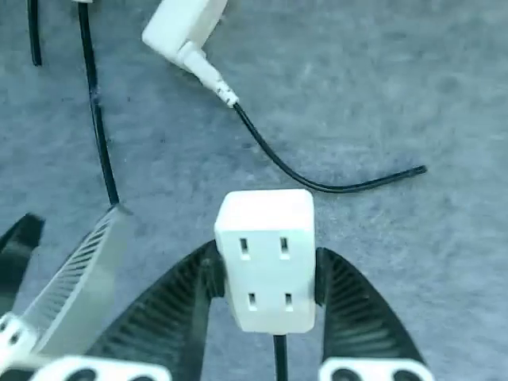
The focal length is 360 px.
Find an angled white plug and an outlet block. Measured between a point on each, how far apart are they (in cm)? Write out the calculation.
Angled white plug: at (183, 27), depth ≈ 19.5 cm
Outlet block: at (263, 274), depth ≈ 12.0 cm
Gap in the image plane ≈ 12.5 cm
Depth gap = 19.5 − 12.0 = 7.5 cm
Straight-line distance = √(gap in the image plane² + depth gap²) = √(12.5² + 7.5²) = 14.6 cm
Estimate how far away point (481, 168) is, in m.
0.20
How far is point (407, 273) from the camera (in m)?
0.21
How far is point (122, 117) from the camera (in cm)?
22.3
